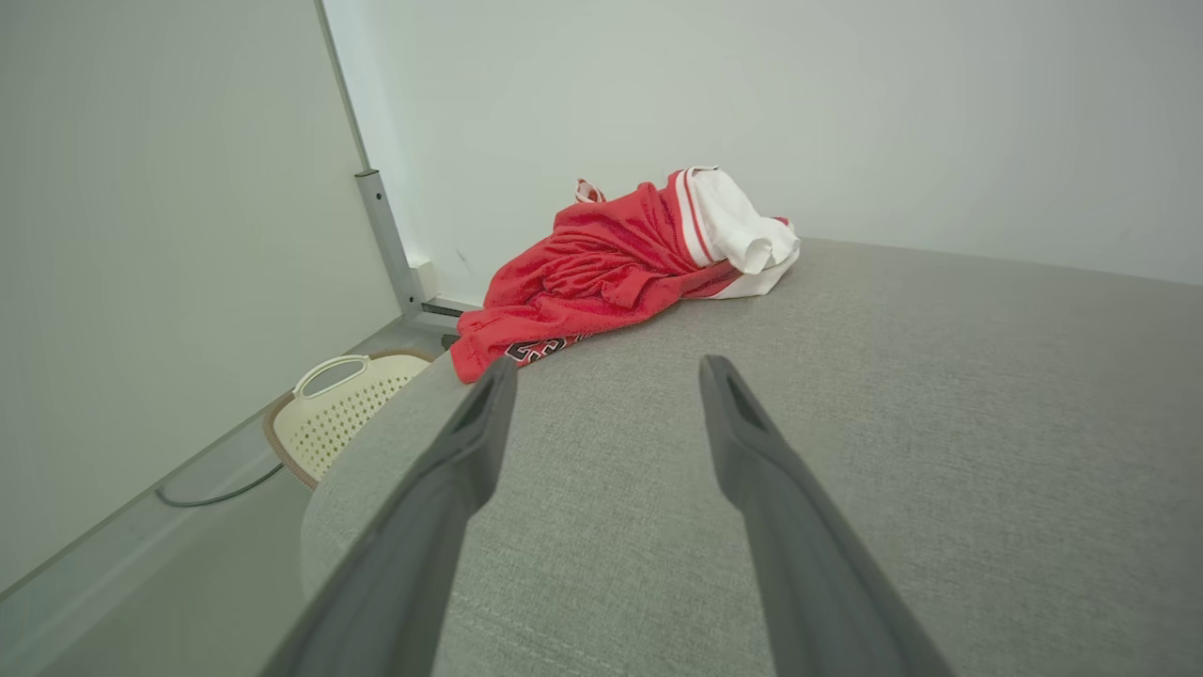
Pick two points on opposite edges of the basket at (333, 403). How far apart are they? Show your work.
Real size ~ 21.2 cm
Edges: (281, 460), (380, 353)
Apparent size = sqrt((380 - 281)**2 + (460 - 353)**2) = 146 px
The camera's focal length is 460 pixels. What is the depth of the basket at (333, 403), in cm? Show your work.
Depth = focal length * real size / apparent size = 460 * 21.2 / 146 = 66.8 cm
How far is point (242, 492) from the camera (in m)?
0.738
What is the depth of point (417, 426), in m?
0.311
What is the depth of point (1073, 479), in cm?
21.4
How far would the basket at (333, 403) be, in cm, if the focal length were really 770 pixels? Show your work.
Depth = focal length * real size / apparent size = 770 * 21.2 / 146 = 111.8 cm
